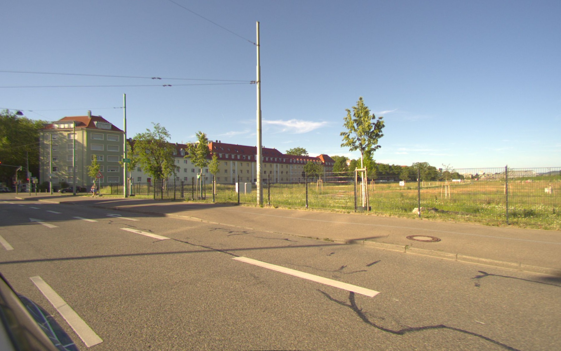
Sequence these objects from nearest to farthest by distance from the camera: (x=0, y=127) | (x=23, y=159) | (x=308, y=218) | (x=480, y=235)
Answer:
(x=480, y=235) < (x=308, y=218) < (x=0, y=127) < (x=23, y=159)

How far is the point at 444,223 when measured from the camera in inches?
373

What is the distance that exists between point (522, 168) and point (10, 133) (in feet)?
333

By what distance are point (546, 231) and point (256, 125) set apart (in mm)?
12562

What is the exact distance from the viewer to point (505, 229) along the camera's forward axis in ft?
27.5

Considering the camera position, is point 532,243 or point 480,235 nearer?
point 532,243

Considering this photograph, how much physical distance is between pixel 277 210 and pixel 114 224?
7086mm

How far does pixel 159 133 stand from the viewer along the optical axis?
7288cm

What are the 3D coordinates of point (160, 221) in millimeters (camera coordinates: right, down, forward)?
(-4859, 1932, 12231)

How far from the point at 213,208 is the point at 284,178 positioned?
462cm

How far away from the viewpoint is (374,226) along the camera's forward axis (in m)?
9.30

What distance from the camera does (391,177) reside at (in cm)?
1122

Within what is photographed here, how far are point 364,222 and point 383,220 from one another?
67cm

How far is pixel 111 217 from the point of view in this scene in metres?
14.5

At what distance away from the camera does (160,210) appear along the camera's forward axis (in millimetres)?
16047

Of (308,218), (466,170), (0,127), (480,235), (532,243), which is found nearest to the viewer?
(532,243)

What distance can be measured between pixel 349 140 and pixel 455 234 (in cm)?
694

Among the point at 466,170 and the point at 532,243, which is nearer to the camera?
the point at 532,243

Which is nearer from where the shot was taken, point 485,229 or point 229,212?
point 485,229

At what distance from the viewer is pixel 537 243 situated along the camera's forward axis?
6705 mm

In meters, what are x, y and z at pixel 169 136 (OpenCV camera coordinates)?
(-26.60, -9.27, 72.64)

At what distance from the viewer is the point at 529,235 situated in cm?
759

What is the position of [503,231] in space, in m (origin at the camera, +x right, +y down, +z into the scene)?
(6.31, 1.54, 8.10)
